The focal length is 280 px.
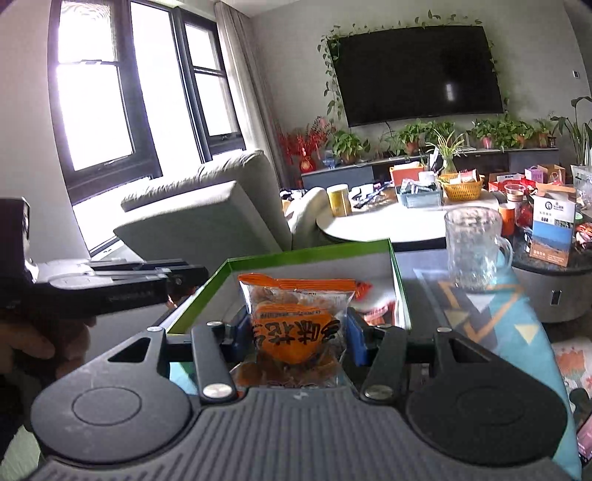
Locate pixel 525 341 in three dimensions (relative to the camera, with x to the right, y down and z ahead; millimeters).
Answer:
(250, 106, 214)

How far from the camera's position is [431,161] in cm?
122.6

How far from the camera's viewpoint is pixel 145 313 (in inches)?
49.24

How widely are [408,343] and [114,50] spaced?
1944mm

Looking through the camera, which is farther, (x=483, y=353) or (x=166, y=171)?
(x=166, y=171)

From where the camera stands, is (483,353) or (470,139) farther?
(470,139)

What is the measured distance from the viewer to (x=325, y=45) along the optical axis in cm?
211.3

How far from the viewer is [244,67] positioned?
2149mm

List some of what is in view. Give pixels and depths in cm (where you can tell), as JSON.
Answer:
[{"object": "patterned cloth", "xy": [518, 318], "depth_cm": 24.7}, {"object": "glass mug", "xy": [476, 248]}]

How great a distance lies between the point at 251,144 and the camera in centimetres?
238.0

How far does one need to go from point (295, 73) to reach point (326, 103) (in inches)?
17.77

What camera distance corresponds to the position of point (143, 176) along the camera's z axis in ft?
4.518

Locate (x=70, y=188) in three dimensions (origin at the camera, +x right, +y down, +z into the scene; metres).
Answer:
(-1.069, -0.270, 0.935)

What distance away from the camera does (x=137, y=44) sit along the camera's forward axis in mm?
1258

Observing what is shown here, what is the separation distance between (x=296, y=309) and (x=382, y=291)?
294 millimetres

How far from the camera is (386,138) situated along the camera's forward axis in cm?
236.6

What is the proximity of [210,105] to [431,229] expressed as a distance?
2128 mm

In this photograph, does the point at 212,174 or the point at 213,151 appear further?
the point at 213,151
